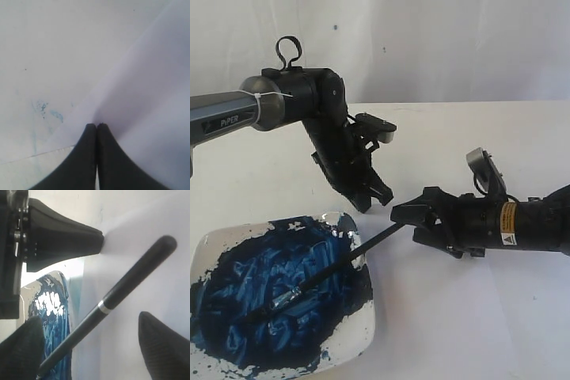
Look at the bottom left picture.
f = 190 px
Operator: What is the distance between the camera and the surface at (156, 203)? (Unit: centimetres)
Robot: 15.0 cm
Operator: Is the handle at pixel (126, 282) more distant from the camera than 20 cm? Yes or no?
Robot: No
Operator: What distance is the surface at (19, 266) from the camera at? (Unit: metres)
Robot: 0.137 m
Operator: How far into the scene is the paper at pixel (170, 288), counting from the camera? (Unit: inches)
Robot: 5.1 in
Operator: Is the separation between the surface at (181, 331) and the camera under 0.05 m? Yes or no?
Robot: No
